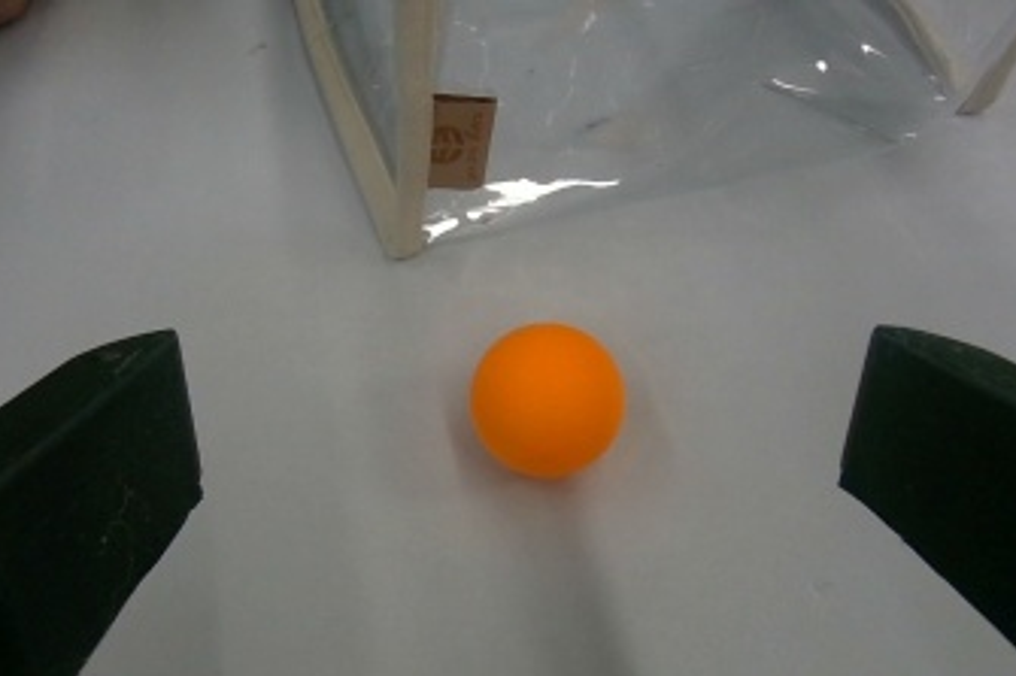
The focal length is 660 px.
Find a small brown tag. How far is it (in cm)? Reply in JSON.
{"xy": [462, 140], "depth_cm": 18.6}
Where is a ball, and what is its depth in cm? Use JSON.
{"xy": [547, 401], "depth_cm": 16.1}
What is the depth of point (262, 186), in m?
0.23
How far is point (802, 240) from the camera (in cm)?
22.6
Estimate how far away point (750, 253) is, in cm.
22.3
